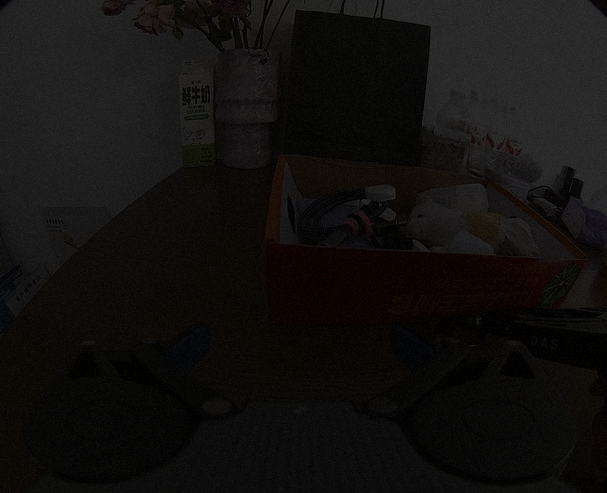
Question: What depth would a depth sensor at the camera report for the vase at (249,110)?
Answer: 466 millimeters

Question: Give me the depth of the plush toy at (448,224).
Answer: 278 millimeters

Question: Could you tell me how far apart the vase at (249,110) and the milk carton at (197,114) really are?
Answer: 120 millimeters

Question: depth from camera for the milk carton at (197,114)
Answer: 497 millimeters

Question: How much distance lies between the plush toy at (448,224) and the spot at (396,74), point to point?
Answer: 321 millimeters

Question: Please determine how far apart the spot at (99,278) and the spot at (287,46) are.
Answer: 558 millimeters

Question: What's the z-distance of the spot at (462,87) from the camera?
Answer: 493 millimeters

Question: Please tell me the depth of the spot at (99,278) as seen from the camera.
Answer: 239 millimeters

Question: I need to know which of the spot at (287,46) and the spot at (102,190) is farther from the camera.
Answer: The spot at (102,190)

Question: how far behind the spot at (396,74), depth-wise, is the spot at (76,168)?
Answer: 251 millimeters

